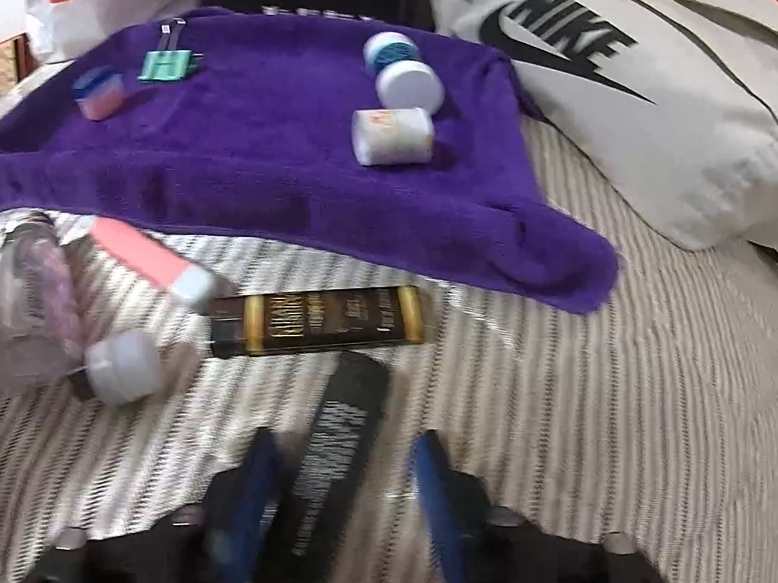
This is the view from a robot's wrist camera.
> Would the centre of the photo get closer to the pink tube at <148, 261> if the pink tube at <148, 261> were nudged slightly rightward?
yes
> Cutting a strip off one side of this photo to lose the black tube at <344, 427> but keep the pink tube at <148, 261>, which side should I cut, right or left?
right
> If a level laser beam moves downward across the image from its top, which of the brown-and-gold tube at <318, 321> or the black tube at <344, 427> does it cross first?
the brown-and-gold tube
